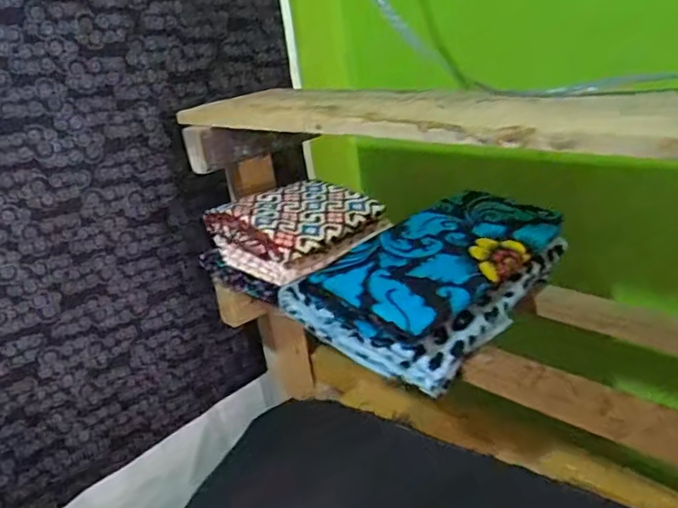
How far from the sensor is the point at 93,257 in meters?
0.734

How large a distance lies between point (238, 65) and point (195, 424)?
0.553 meters

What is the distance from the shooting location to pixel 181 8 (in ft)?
2.425

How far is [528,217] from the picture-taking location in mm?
647

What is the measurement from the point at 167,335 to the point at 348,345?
0.369 metres

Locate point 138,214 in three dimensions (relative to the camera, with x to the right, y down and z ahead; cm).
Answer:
(-26.5, -5.3, 76.5)

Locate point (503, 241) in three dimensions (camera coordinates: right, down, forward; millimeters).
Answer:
(179, -14, 621)

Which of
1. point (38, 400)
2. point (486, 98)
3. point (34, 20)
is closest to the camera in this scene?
point (486, 98)

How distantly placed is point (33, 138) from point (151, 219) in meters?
0.177

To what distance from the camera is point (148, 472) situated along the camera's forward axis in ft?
2.823

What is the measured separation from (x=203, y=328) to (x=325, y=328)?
348 mm

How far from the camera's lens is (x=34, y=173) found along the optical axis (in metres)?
0.663

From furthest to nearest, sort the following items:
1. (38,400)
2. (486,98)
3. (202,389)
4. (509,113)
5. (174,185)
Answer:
(202,389) → (174,185) → (38,400) → (486,98) → (509,113)

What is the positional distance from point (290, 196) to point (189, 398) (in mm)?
365

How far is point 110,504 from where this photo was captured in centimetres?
82.3

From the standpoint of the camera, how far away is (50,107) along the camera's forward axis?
2.172 feet

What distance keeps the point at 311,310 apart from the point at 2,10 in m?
0.459

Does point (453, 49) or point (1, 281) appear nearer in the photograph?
point (1, 281)

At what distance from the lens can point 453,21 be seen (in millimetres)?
815

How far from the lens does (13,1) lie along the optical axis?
611mm

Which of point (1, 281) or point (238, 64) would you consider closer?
point (1, 281)

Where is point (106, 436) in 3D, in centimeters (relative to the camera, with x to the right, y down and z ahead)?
(-31.1, 24.4, 78.6)

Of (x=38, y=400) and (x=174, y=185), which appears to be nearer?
(x=38, y=400)
